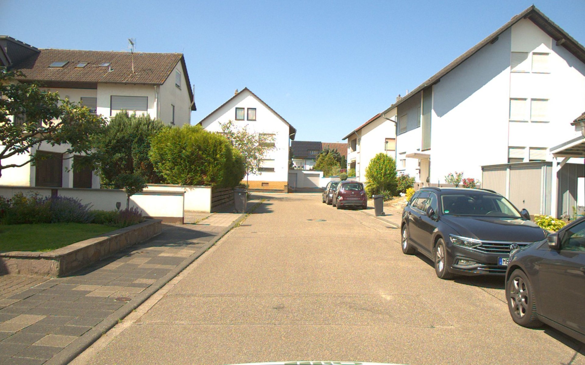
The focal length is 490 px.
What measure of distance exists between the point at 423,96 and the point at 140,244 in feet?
81.7

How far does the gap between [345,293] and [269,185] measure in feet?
165

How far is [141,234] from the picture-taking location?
36.8 ft

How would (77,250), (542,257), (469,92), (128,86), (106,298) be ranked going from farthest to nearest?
(128,86) → (469,92) → (77,250) → (106,298) → (542,257)

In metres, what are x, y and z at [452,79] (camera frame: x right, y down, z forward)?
(9.30, -5.73, 29.60)

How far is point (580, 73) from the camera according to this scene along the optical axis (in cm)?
2979

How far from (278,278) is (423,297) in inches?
89.1

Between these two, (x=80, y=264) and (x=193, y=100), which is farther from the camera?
(x=193, y=100)

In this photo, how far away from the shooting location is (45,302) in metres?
5.95

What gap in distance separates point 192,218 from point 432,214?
11.7 meters

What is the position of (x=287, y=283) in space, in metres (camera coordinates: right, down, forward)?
(-0.15, 1.49, 7.42)

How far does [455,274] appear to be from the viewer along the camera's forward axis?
7972 mm

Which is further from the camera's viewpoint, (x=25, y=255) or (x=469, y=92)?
(x=469, y=92)

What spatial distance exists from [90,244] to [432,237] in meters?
6.00

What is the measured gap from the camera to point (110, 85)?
105 feet

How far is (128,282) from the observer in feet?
23.7

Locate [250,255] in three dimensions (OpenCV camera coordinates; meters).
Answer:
(-0.97, 1.50, 10.19)

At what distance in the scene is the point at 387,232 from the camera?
15897 millimetres

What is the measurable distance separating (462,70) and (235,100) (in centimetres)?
3211

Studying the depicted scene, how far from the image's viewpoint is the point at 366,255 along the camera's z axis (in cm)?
1039

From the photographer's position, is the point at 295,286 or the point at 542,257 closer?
the point at 542,257

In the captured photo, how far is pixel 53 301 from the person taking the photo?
591 cm

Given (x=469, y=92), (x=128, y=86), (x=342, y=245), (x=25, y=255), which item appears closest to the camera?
(x=25, y=255)
